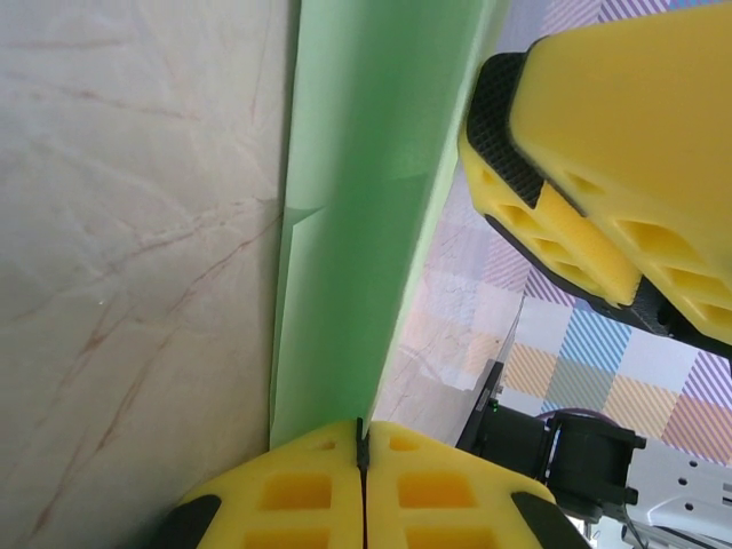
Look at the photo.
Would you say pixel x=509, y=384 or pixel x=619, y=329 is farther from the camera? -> Of the two, pixel x=509, y=384 and pixel x=619, y=329, the farther is pixel x=509, y=384.
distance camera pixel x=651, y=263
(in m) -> The scene depth at pixel x=651, y=263 is 0.073 metres.
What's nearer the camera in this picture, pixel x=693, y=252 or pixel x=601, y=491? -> Between pixel x=601, y=491 and pixel x=693, y=252, the nearer to the camera turns out to be pixel x=693, y=252.
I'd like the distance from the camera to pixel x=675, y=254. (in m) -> The camera is separated from pixel x=675, y=254 by 0.067 metres.
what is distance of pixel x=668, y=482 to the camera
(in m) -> From the lens, pixel x=668, y=482 is about 0.369 metres away.
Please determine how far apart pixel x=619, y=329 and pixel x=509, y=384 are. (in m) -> The straight-line distance between pixel x=619, y=329 and pixel x=509, y=384 is 0.200 metres.
